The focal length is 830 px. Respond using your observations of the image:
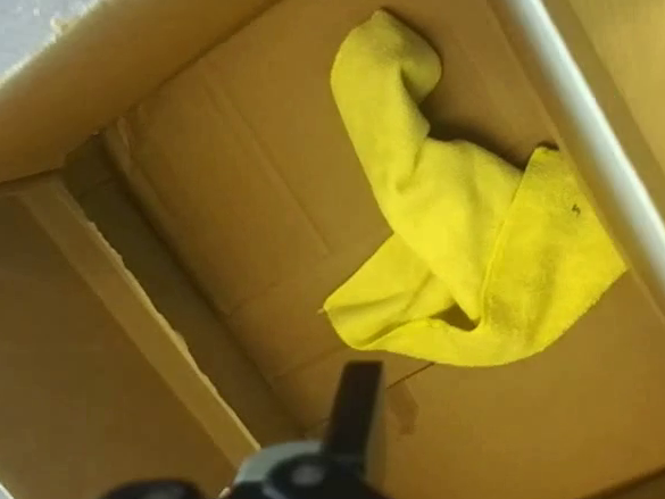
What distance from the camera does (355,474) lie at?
11.8 centimetres

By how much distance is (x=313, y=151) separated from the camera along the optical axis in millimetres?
619

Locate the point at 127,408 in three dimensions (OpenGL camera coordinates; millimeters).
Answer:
(-126, -100, -543)

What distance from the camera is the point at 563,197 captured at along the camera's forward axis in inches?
21.57

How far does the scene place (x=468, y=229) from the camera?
552 millimetres

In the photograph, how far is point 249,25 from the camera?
0.602 meters

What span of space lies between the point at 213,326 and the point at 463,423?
210 millimetres

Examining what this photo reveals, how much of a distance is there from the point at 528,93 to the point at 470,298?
0.480 feet

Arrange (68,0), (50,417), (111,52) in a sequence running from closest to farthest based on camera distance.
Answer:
(111,52)
(50,417)
(68,0)

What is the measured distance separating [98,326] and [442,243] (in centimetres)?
22.8

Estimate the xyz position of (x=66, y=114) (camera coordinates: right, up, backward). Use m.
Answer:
(-0.153, 0.079, -0.521)

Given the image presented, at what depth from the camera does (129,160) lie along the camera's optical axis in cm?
66.4

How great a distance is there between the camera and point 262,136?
627 mm

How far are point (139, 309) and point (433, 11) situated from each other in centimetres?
28.4

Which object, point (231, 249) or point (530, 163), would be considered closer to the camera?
point (530, 163)

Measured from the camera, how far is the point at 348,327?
644mm

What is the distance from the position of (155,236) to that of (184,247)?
0.023 metres

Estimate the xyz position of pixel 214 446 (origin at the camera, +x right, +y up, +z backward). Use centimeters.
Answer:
(-7.9, -13.6, -58.7)

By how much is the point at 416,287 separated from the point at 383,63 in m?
0.169

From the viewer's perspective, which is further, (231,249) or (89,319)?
(231,249)

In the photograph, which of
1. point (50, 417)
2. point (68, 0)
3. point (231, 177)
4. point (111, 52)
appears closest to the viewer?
point (111, 52)

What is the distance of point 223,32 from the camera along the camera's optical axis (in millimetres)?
574
